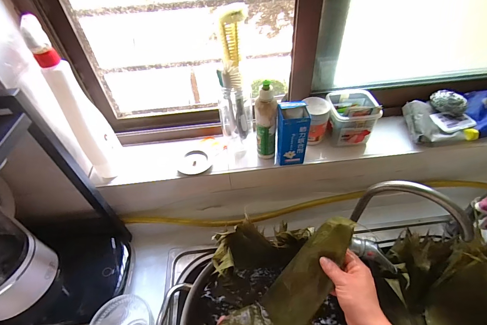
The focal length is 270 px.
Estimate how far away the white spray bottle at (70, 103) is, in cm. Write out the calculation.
Opposite edges: (22, 15), (118, 175)
Physical size: about 35.0 cm
Size in pixels = sqrt((118 - 22)^2 + (175 - 15)^2) = 187 px
Distance = focal length * physical size / size in pixels = 270 * 35.0 / 187 = 50.5 cm
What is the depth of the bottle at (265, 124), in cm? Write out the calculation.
Opposite edges: (267, 80), (263, 158)
Physical size: about 16.4 cm
Size in pixels = sqrt((267 - 263)^2 + (158 - 80)^2) = 78 px
Distance = focal length * physical size / size in pixels = 270 * 16.4 / 78 = 56.8 cm
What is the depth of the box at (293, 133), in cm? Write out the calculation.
Opposite edges: (294, 101), (291, 165)
Physical size: about 13.2 cm
Size in pixels = sqrt((294 - 291)^2 + (165 - 101)^2) = 64 px
Distance = focal length * physical size / size in pixels = 270 * 13.2 / 64 = 55.7 cm
